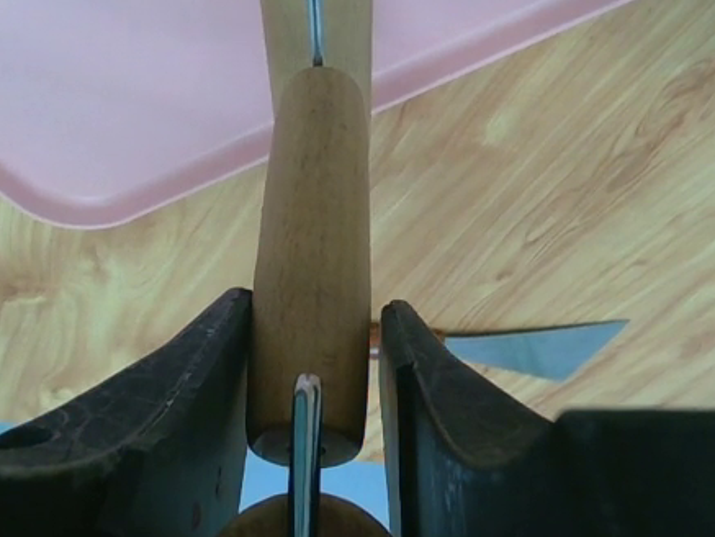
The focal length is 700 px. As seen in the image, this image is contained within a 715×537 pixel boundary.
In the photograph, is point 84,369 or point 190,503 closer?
point 190,503

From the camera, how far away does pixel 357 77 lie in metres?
0.170

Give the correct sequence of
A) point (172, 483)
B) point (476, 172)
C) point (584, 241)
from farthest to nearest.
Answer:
point (584, 241) → point (476, 172) → point (172, 483)

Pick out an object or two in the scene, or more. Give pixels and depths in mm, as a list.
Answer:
- scraper (524, 344): 479 mm
- rolling pin (311, 216): 141 mm

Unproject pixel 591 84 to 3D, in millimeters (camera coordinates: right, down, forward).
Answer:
(102, -81, 304)

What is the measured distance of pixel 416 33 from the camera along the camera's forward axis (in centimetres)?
27.0

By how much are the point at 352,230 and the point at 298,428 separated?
4.9 cm

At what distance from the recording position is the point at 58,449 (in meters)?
0.075

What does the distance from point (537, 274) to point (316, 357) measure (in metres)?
0.314

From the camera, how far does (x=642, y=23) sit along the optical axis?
0.282 m

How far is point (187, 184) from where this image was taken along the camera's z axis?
318 mm

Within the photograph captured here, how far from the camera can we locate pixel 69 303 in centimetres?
38.3

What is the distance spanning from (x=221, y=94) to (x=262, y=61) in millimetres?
23

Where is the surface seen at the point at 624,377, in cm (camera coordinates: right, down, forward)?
(20.2, 8.2, 54.1)

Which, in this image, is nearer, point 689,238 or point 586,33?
point 586,33

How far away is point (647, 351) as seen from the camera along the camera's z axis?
510 mm

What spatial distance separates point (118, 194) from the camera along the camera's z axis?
12.65 inches

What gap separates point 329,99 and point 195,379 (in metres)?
0.082
